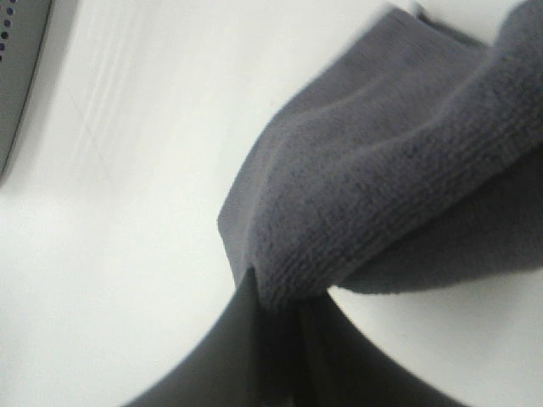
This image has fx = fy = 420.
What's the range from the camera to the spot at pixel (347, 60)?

roughly 20.4 centimeters

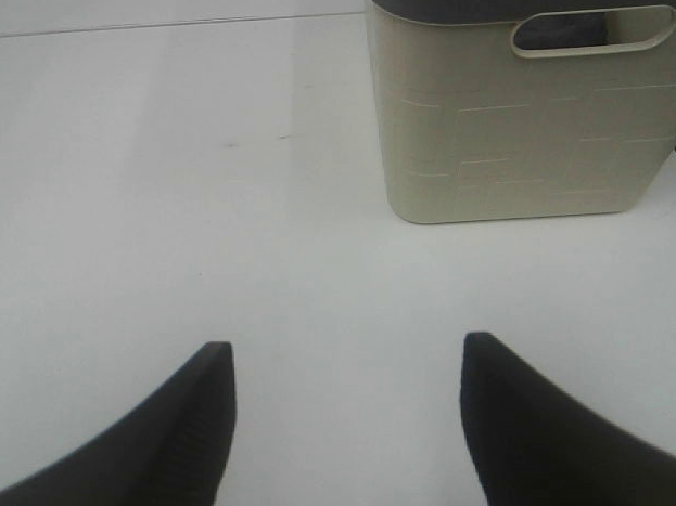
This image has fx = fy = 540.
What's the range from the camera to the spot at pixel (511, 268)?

roughly 42.9 centimeters

